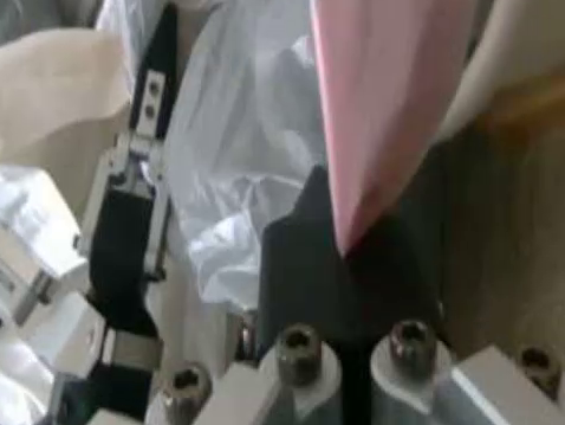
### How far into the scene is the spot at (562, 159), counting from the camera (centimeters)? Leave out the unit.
70.0

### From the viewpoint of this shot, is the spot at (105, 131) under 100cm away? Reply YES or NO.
YES

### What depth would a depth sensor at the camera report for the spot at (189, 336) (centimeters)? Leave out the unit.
54.0

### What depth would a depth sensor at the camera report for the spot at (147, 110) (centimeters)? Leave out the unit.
29.3

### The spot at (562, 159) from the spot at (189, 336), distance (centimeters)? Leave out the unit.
47.5

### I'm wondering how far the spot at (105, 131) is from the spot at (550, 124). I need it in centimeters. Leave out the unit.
54.7

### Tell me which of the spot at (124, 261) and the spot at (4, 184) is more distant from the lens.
spot at (4, 184)

